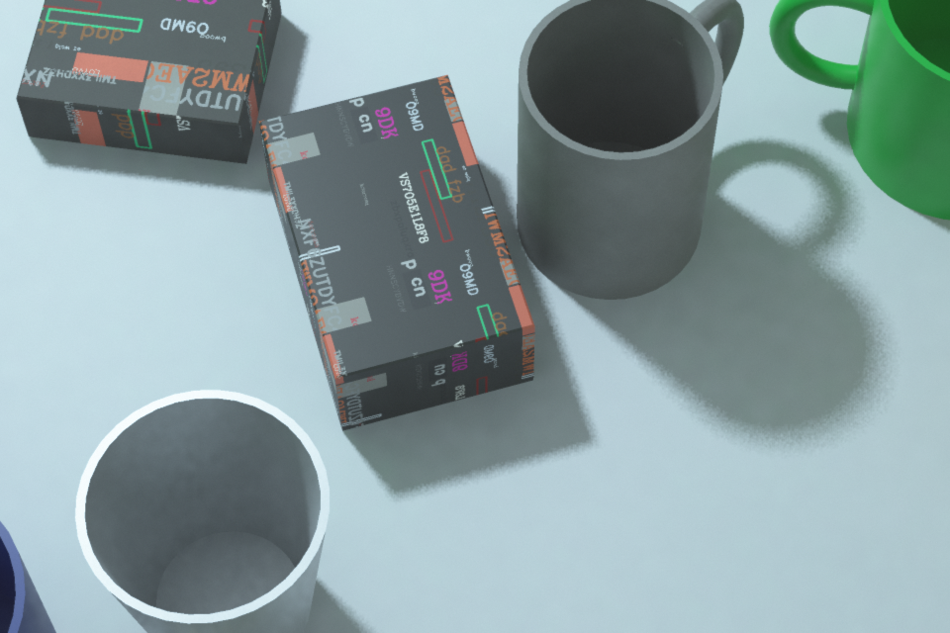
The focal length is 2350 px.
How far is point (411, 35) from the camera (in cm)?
96.3
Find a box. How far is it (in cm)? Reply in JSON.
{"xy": [398, 252], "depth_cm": 86.3}
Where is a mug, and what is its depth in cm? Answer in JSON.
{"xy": [619, 105], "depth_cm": 91.0}
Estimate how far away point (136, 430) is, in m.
0.786
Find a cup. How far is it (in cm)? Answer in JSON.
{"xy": [207, 515], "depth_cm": 84.4}
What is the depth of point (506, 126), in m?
0.942
